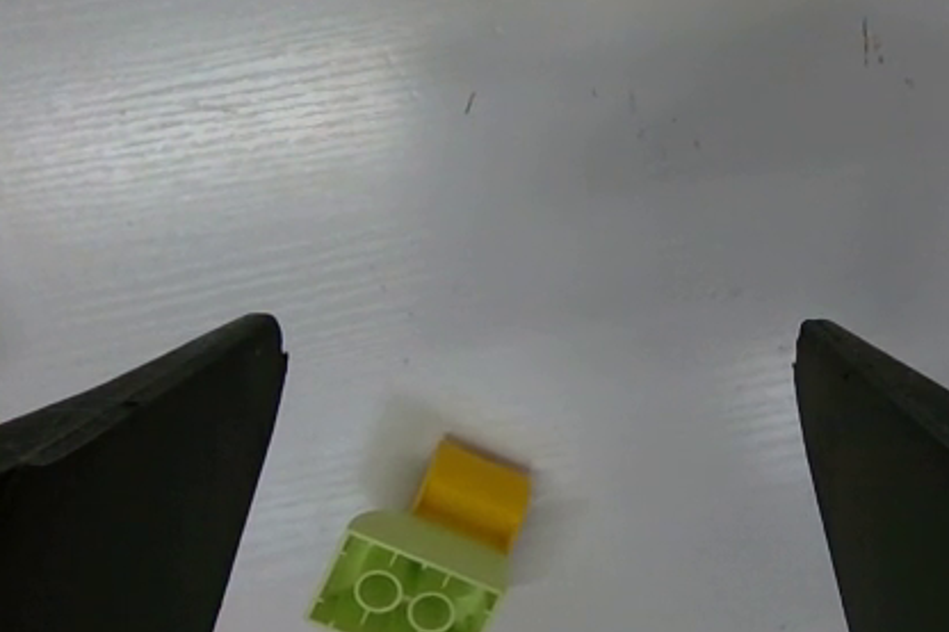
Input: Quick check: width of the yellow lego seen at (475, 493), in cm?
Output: The yellow lego seen at (475, 493): about 3.1 centimeters.
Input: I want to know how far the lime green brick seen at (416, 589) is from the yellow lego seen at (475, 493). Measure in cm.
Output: roughly 3.2 centimeters
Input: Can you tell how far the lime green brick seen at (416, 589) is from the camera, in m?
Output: Its depth is about 0.248 meters.
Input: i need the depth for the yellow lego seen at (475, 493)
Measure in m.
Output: The yellow lego seen at (475, 493) sits about 0.267 meters away.
